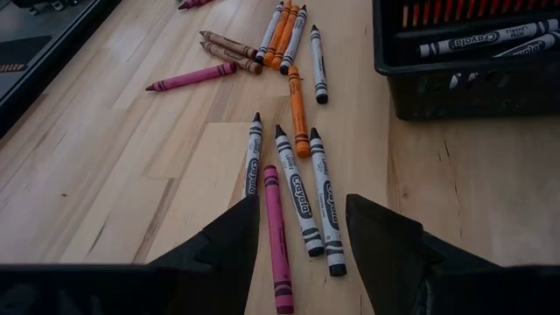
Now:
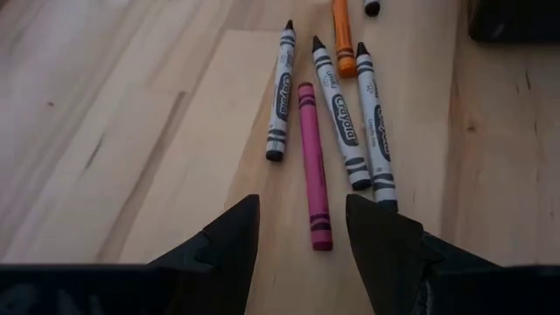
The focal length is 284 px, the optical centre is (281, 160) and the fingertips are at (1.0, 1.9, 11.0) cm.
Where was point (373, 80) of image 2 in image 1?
[322, 159]
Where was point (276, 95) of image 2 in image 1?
[245, 178]
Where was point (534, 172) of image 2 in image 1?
[458, 229]
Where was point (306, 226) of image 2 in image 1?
[272, 292]
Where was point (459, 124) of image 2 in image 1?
[396, 192]
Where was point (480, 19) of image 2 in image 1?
[405, 103]
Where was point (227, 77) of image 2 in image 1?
[208, 163]
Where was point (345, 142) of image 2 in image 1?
[300, 215]
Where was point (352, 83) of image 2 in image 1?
[308, 162]
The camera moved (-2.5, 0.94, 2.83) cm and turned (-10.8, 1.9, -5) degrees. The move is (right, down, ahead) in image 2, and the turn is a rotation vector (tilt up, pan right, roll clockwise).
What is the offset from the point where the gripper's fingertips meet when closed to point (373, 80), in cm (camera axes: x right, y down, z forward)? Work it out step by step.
Match in image 1: (322, 159)
Lens distortion: small
With the camera's turn undone = (322, 159) rotated by (10.8, -1.9, 5) degrees = (315, 108)
Shift in x = 315 − 373 = -58 px
Pixels from centre = 315 − 281 = 34 px
Depth = (focal length × move right − pixels from centre × move ahead) ÷ shift = (284 × (-2.5) − 34 × 2.83) ÷ (-58) = (-710 − 96.22) ÷ (-58) = -806.22 ÷ (-58) = 13.9 cm
Right of the camera = (x − centre x) × depth ÷ focal length = (373 − 281) × 13.9 ÷ 284 = 4.5 cm
Down from the camera = (y − centre y) × depth ÷ focal length = (80 − 160) × 13.9 ÷ 284 = -3.9 cm
Offset = (right, down, depth) − fingertips = (4.5, -3.9, 13.9) − (1.0, 1.9, 11.0) = (3.5, -5.8, 2.9) cm
Between the fingers? no
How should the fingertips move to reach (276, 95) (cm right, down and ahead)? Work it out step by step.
Match in image 1: (245, 178)
Lens distortion: small
With the camera's turn undone = (245, 178) rotated by (10.8, -1.9, 5) degrees = (236, 121)
Shift in x = 236 − 276 = -40 px
Pixels from centre = 236 − 281 = -45 px
Depth = (focal length × move right − pixels from centre × move ahead) ÷ shift = (284 × (-2.5) − (-45) × 2.83) ÷ (-40) = (-710 − (-127.35)) ÷ (-40) = -582.65 ÷ (-40) = 14.6 cm
Right of the camera = (x − centre x) × depth ÷ focal length = (276 − 281) × 14.6 ÷ 284 = -0.3 cm
Down from the camera = (y − centre y) × depth ÷ focal length = (95 − 160) × 14.6 ÷ 284 = -3.3 cm
Offset = (right, down, depth) − fingertips = (-0.3, -3.3, 14.6) − (1.0, 1.9, 11.0) = (-1.3, -5.2, 3.6) cm
Between the fingers? no
